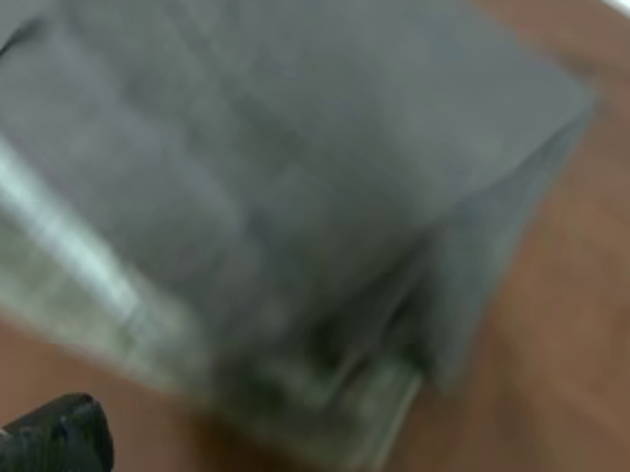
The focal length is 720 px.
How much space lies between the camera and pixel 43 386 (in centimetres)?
33.0

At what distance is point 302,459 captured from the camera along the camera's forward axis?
0.34 meters

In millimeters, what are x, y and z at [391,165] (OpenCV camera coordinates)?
(38, -35, 350)

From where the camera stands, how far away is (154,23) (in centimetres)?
34.9

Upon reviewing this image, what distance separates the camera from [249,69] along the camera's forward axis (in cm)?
36.3

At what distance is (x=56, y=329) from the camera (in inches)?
13.27

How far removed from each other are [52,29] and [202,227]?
10.8 centimetres

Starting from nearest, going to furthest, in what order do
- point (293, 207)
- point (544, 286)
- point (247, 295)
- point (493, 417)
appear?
point (247, 295) → point (293, 207) → point (493, 417) → point (544, 286)

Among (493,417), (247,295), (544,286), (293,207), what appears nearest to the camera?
(247,295)

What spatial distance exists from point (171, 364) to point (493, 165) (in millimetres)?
177

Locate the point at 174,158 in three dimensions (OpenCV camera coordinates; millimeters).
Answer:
(-58, -34, 322)

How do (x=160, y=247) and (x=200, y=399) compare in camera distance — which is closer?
(x=160, y=247)

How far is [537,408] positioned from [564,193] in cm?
14.3

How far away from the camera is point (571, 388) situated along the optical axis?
1.241ft

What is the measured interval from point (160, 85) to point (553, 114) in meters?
0.20

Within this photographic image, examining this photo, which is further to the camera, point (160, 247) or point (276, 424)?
point (276, 424)

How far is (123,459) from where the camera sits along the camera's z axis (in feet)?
1.06

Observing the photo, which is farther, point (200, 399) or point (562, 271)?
point (562, 271)

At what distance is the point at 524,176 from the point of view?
1.282ft

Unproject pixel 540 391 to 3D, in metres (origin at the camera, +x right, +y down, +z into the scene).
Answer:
(0.119, 0.082, 0.374)

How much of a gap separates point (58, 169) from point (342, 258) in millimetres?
121

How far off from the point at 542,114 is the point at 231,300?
19.5 centimetres

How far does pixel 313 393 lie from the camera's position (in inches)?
13.21
